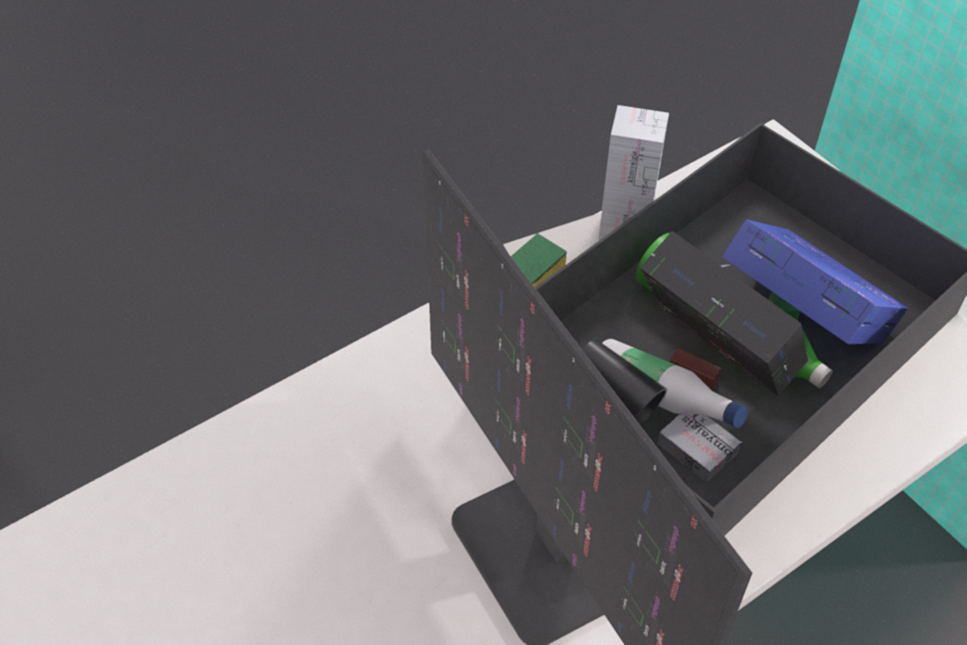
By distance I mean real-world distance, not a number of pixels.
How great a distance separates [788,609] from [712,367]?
0.876 m

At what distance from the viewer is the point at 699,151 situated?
10.410 feet

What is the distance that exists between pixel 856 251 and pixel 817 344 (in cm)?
20.8

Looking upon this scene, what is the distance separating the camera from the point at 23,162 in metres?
3.126

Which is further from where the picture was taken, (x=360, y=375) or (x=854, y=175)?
(x=854, y=175)

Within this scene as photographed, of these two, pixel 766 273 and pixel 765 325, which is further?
pixel 766 273

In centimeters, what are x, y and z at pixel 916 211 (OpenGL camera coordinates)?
(76.8, 19.6, -211.0)

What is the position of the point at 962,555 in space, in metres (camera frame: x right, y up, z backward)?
(0.973, -0.473, -2.415)

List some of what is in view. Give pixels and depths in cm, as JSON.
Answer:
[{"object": "box", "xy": [699, 444], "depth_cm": 159.4}]

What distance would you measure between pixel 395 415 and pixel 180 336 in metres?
1.248

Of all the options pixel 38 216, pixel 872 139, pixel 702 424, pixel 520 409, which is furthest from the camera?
pixel 38 216

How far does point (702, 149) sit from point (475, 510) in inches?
73.59

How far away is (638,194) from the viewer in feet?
5.843

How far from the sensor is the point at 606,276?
5.867ft

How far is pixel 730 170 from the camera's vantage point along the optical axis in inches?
74.34

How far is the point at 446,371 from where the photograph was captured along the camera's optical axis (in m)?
1.587

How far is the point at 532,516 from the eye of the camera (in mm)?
1546

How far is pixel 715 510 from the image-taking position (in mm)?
1429
